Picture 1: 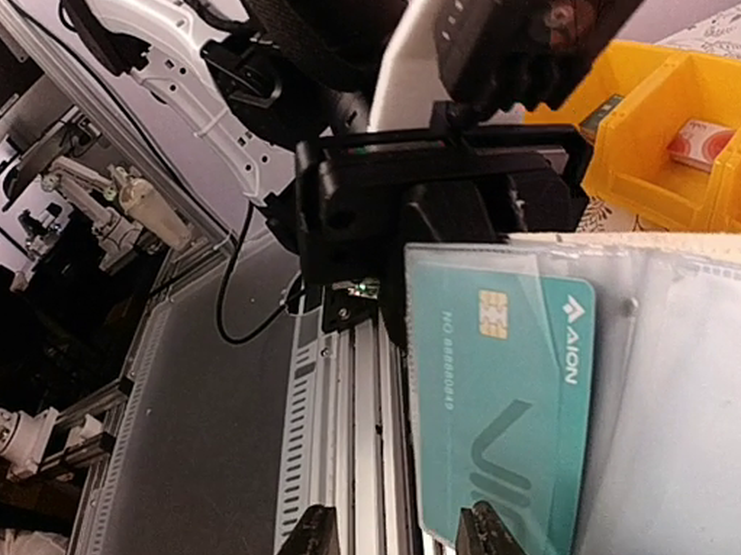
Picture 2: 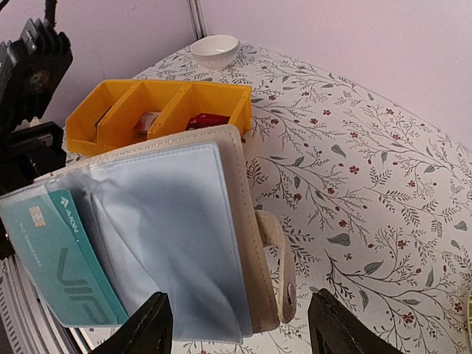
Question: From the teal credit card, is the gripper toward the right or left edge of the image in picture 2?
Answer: right

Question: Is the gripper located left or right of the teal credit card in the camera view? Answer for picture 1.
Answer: left

